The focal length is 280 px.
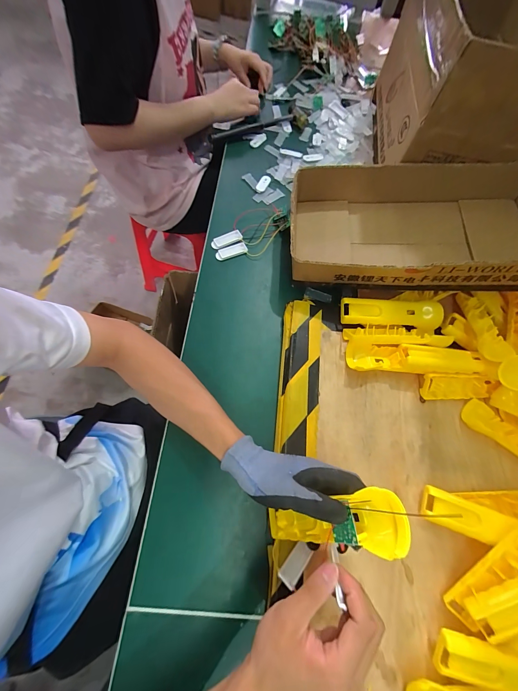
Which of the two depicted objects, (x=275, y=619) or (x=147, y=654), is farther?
(x=147, y=654)

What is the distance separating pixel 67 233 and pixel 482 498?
1.698 m

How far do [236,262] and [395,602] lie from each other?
53.2 cm

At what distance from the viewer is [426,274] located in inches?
16.47

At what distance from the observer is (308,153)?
63.2 centimetres

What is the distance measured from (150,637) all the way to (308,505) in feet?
0.802

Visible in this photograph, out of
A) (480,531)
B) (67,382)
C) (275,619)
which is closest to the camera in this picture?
(275,619)

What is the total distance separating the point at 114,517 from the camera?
16.56 inches

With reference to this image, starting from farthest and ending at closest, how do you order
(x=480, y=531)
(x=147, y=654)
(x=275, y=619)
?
(x=480, y=531) → (x=147, y=654) → (x=275, y=619)

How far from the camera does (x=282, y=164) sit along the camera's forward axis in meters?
0.611

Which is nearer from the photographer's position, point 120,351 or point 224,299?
point 120,351

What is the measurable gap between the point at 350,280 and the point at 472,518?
359mm

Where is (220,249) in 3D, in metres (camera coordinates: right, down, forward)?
(-0.070, -0.173, 0.502)

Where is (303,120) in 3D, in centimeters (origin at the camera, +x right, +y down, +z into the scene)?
(10.5, -53.2, 66.1)

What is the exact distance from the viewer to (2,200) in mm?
1341

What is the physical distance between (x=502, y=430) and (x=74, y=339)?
0.591 m

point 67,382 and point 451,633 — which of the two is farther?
point 67,382

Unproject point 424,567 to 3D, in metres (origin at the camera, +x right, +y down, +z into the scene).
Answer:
(0.209, 0.281, 0.353)

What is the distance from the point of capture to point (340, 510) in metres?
0.253

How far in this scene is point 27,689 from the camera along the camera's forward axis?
31.12 inches

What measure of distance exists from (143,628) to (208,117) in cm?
84.4

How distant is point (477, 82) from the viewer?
0.408 meters

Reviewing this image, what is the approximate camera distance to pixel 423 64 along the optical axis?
1.599 feet
